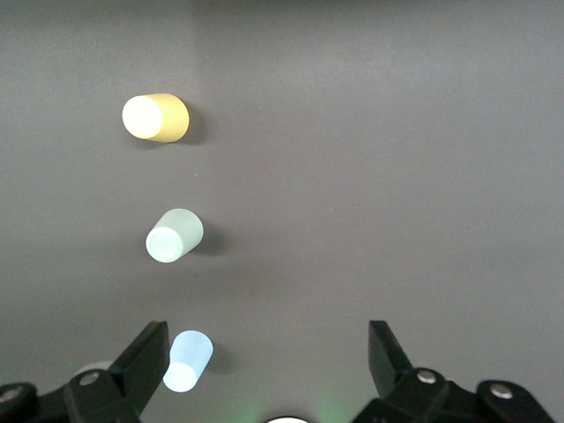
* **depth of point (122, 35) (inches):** 20.2
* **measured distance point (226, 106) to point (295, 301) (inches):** 14.1
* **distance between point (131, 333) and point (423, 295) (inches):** 21.5
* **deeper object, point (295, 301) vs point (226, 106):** point (295, 301)
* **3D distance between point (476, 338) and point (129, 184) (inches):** 27.1
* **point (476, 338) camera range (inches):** 25.1
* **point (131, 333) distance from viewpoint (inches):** 25.2
